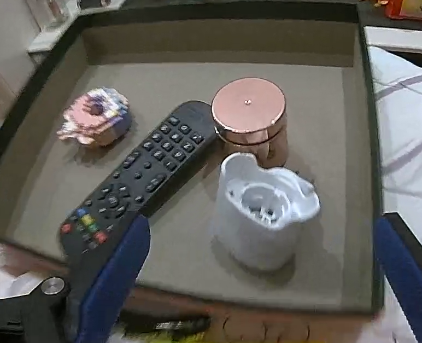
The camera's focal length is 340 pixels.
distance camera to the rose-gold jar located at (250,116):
0.195 meters.
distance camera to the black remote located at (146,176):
0.233 meters.
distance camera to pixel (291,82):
0.273 meters.
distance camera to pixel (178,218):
0.229 meters.
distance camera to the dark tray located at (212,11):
0.274 meters.
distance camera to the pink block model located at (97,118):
0.258 meters.
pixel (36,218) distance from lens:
0.254 meters.
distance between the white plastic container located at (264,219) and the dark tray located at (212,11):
0.198 meters.
